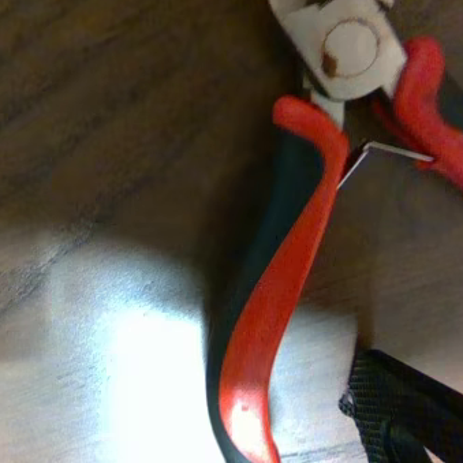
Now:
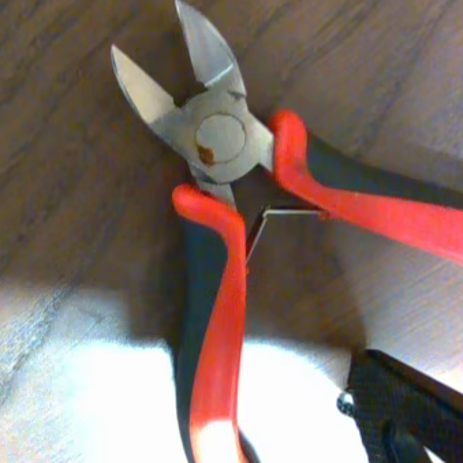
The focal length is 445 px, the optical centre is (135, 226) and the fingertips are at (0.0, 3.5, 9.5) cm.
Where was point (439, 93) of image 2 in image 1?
out of view
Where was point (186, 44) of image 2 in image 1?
out of view
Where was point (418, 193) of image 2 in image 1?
out of view
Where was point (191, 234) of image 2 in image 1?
[285, 149]
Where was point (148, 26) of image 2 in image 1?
out of view
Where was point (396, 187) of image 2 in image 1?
out of view
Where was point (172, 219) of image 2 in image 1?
[266, 131]
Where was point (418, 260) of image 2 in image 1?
out of view
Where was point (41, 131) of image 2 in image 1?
[151, 6]
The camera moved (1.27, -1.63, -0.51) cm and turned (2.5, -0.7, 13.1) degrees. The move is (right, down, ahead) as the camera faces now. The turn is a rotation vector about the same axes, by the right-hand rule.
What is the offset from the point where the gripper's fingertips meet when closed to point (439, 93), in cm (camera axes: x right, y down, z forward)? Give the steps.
Match in image 1: out of view, so can't triangulate
Depth ≈ 7.8 cm
Right of the camera = (x − centre x) × depth / focal length = (439 − 135) × 7.8 / 445 = 5.3 cm
Down from the camera = (y − centre y) × depth / focal length = (93 − 226) × 7.8 / 445 = -2.3 cm
Offset = (right, down, depth) − fingertips = (5.3, -2.3, 7.8) − (0.0, 3.5, 9.5) = (5.3, -5.8, -1.7) cm
Between the fingers? no
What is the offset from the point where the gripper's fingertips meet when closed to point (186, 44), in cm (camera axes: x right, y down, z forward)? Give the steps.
Match in image 1: out of view, so can't triangulate
Depth ≈ 7.6 cm
Right of the camera = (x − centre x) × depth / focal length = (186 − 135) × 7.6 / 445 = 0.9 cm
Down from the camera = (y − centre y) × depth / focal length = (44 − 226) × 7.6 / 445 = -3.1 cm
Offset = (right, down, depth) − fingertips = (0.9, -3.1, 7.6) − (0.0, 3.5, 9.5) = (0.9, -6.6, -1.9) cm
Between the fingers? no
